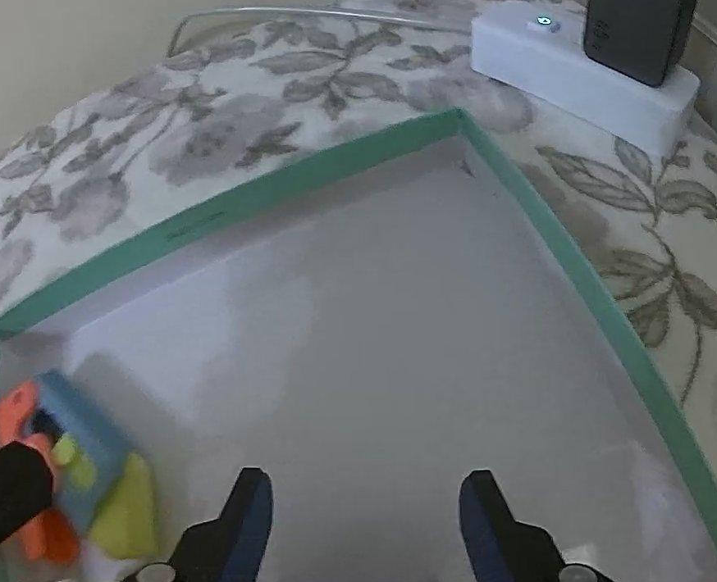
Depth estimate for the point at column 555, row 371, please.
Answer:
Looks like 6.1 inches.
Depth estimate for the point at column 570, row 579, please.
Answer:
Looks like 2.7 inches.
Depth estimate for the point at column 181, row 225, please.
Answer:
Looks like 7.4 inches.
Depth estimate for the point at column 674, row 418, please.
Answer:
Looks like 4.5 inches.
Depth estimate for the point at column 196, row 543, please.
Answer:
Looks like 3.1 inches.
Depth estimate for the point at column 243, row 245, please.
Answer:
Looks like 8.0 inches.
